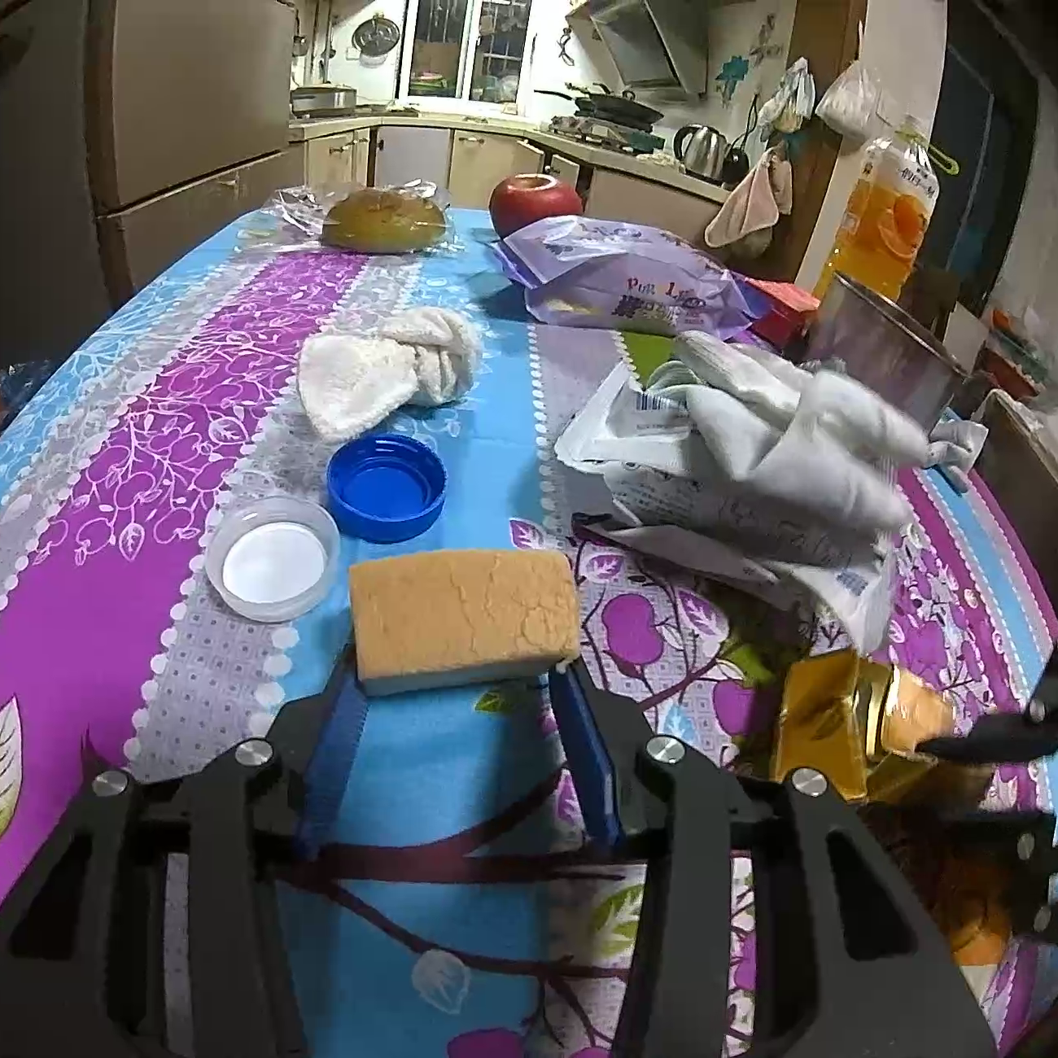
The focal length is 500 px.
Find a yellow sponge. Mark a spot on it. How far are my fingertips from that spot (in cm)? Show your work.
Where the fingertips would meet: pixel (460, 667), depth ≈ 13.1 cm
Yellow sponge: pixel (459, 609), depth ≈ 11.0 cm
Ahead = object depth - fingertip depth = 11.0 - 13.1 = -2.1 cm
Right of the fingertips ≈ 0.0 cm
Down from the fingertips ≈ -1.9 cm
Total distance = sqrt(ahead^2 + right^2 + down^2) = sqrt((-2.1)^2 + 0.0^2 + (-1.9)^2) = 2.8 cm
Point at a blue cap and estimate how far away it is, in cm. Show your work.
Location: (384, 488)
Edges: (325, 480), (445, 498)
Size in pixels = sqrt((445 - 325)^2 + (498 - 480)^2) = 121 px
Actual size ≈ 4.1 cm
Depth = focal length * actual size / size in pixels = 500 * 4.1 / 121 = 16.9 cm
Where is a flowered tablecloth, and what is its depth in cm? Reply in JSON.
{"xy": [91, 488], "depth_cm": 16.0}
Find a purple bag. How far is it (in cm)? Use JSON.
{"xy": [627, 276], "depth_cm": 25.8}
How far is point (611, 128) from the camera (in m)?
1.387
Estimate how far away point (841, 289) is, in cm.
25.1
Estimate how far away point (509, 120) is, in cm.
216.3
